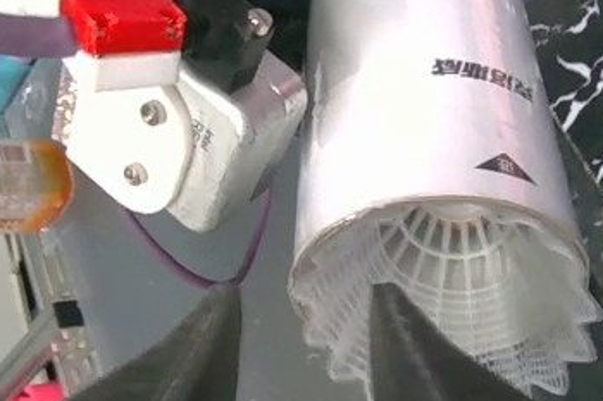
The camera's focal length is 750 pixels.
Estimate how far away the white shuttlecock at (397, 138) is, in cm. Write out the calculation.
Physical span: about 5.8 cm
Edge pixels: (302, 162), (544, 102)
Span in pixels = sqrt((544 - 302)^2 + (162 - 102)^2) = 249 px
Distance = focal length * physical span / span in pixels = 750 * 5.8 / 249 = 17.5 cm
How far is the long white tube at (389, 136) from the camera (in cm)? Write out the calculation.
Physical span: about 5.7 cm
Edge pixels: (302, 155), (544, 104)
Span in pixels = sqrt((544 - 302)^2 + (155 - 104)^2) = 247 px
Distance = focal length * physical span / span in pixels = 750 * 5.7 / 247 = 17.3 cm
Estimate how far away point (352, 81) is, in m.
0.177
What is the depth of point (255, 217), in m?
0.588
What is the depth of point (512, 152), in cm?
15.5
